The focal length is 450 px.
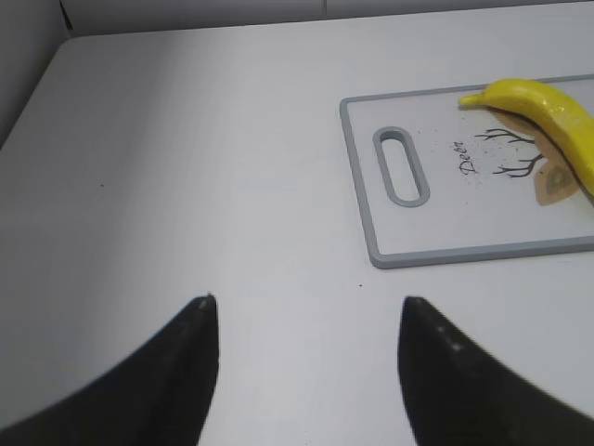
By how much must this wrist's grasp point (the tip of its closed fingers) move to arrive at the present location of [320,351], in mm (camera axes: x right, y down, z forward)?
(14, 74, 223)

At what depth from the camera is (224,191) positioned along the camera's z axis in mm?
453

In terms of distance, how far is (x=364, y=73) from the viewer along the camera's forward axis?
56.5 cm

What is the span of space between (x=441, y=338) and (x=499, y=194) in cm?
36.7

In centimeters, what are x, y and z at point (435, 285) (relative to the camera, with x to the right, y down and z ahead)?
(11.1, 6.2, 37.4)

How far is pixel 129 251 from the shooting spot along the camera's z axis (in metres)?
0.41

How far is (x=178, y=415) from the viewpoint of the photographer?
0.285 ft

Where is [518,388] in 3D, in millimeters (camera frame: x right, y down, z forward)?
(37, 30, 78)

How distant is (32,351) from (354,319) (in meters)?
0.25

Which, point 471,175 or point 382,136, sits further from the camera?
point 382,136

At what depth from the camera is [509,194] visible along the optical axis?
424 mm

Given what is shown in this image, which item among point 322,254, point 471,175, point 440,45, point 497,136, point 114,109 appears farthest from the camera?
point 440,45

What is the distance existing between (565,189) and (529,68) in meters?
0.20

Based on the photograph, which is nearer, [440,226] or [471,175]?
[440,226]

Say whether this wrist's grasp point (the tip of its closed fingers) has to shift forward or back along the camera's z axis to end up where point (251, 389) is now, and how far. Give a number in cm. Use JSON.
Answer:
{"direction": "forward", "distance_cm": 20.9}

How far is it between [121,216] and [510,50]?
1.637 ft

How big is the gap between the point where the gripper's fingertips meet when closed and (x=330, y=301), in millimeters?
254

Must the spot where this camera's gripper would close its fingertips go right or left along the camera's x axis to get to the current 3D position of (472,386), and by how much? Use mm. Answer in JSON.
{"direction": "right", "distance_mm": 27}

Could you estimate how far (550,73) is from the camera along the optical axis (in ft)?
1.77

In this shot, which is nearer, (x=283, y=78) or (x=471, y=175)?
(x=471, y=175)

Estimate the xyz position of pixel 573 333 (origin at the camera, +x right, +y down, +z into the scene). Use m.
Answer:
(0.203, 0.092, 0.342)

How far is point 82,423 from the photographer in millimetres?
64

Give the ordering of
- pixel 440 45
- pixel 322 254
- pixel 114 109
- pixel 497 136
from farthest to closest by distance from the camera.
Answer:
pixel 440 45, pixel 114 109, pixel 497 136, pixel 322 254

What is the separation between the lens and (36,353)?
1.162ft

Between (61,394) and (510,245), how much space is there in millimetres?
370

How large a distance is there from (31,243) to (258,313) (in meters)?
0.23

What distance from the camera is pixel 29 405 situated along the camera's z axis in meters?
0.33
